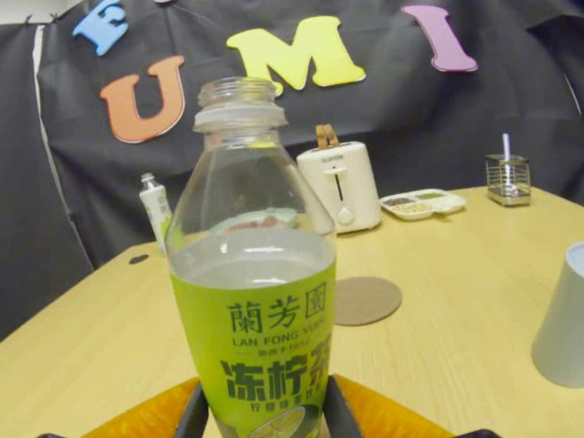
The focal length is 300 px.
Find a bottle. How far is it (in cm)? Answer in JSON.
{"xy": [249, 239], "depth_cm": 8.9}
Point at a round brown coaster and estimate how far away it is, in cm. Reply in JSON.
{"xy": [365, 295], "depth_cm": 30.1}
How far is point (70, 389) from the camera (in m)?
0.24
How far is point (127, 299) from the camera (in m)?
0.45
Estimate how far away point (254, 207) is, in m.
0.09
